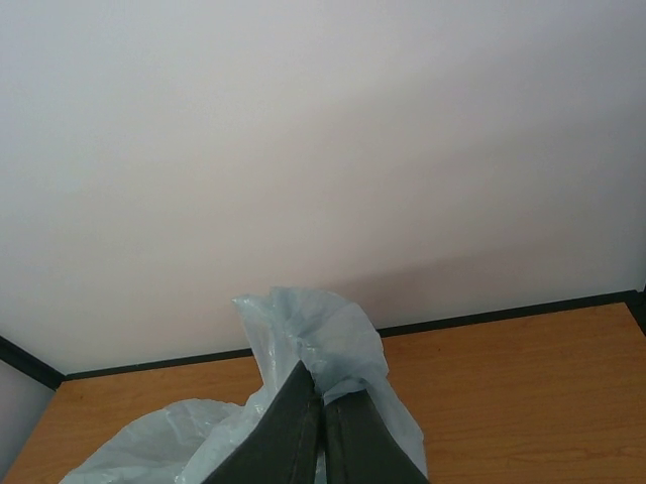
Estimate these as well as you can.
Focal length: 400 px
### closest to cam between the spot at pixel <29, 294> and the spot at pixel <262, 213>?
the spot at pixel <262, 213>

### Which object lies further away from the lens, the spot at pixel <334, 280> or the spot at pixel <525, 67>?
the spot at pixel <334, 280>

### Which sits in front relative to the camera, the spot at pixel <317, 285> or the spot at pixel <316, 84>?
the spot at pixel <316, 84>

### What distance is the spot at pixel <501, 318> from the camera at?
61.9 centimeters

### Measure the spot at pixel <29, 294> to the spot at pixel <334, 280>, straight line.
55.9 centimeters

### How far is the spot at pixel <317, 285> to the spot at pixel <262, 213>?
16.1 centimeters

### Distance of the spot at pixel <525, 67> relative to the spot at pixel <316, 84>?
20.5 centimeters

